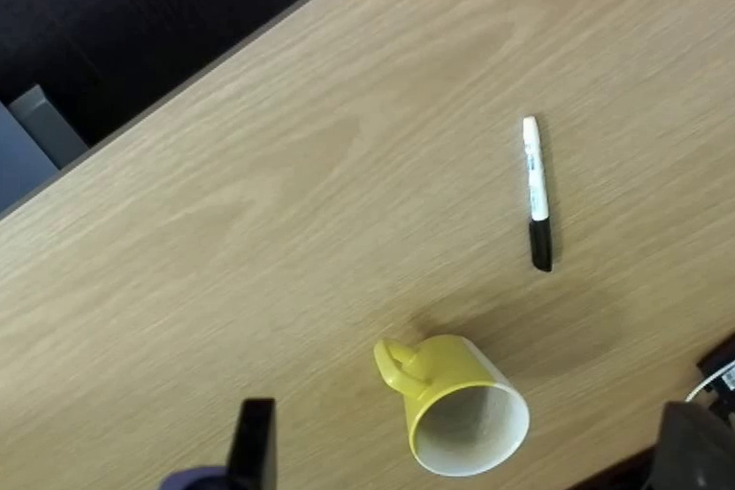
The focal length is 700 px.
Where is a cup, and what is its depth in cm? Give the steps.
Position in the image: (447, 367)
Opposite edges: (432, 337), (486, 471)
Span in pixels = √((486 − 432)² + (471 − 337)²) = 144 px
Actual span ≈ 12.2 cm
Distance = focal length × actual span ÷ span in pixels = 700 × 12.2 ÷ 144 = 59.3 cm
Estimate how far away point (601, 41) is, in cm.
52.2
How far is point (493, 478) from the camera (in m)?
0.752
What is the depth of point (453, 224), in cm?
58.8
